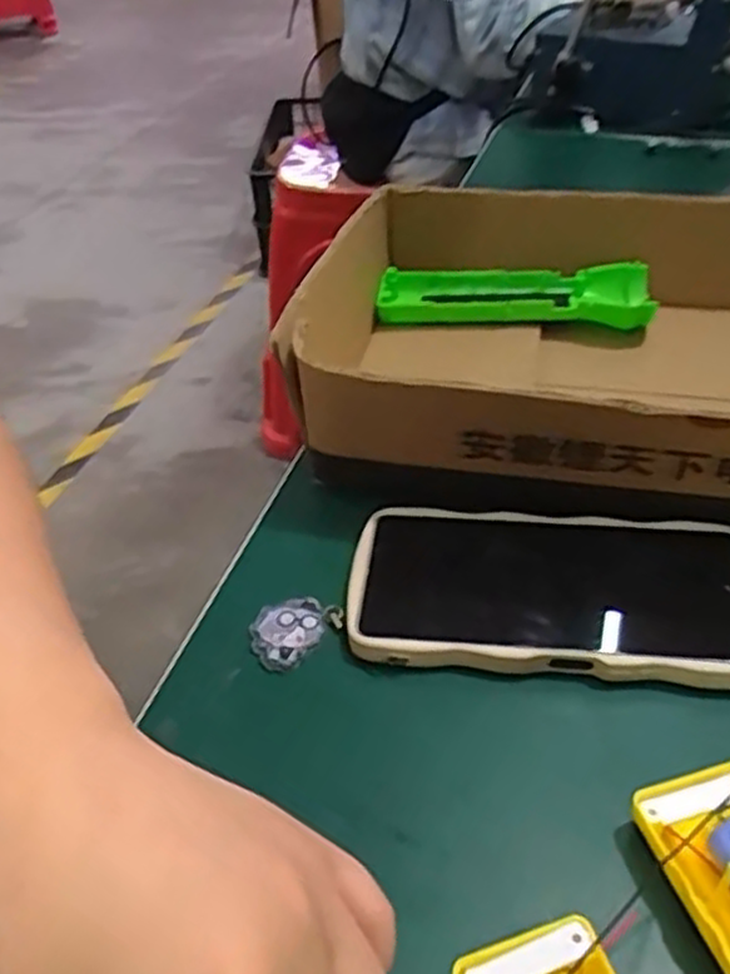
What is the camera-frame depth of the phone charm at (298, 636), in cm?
35.5
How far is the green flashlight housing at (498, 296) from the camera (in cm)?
52.7
